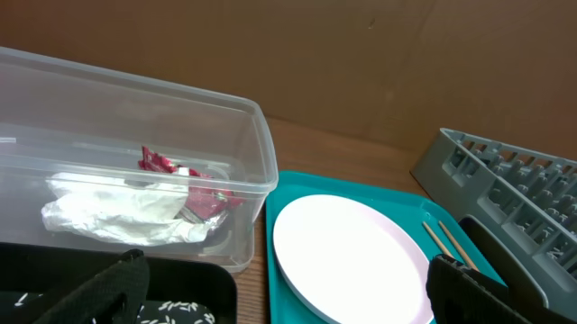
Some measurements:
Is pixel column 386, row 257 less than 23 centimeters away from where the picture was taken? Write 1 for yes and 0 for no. 0
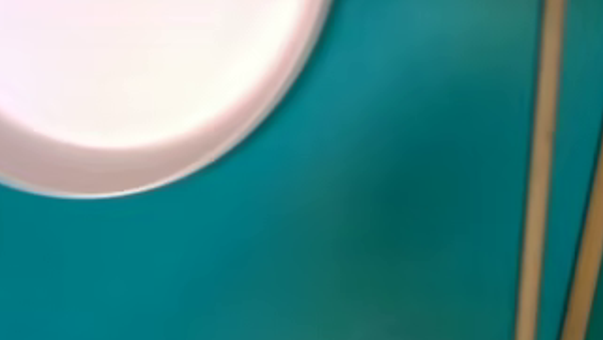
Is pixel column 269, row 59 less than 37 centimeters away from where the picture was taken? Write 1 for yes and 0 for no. 1
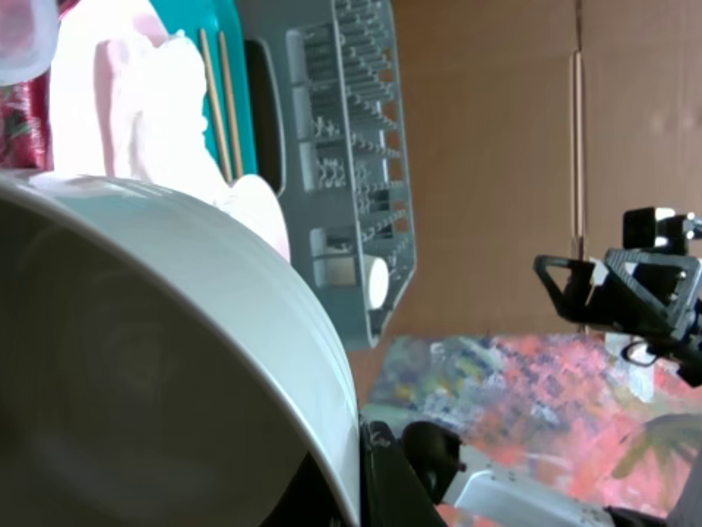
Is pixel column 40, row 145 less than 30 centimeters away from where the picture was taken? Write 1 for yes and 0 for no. 1
